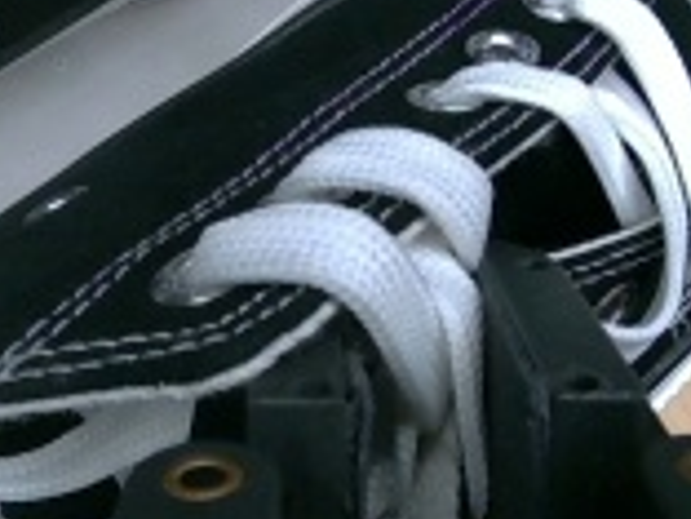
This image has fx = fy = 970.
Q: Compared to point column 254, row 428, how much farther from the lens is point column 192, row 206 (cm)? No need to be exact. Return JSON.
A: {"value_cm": 2}
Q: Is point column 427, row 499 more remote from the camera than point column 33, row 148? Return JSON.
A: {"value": false}
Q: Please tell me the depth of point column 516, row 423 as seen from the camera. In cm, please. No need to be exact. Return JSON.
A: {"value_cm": 8}
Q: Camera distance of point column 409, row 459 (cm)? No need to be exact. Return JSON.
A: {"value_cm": 10}
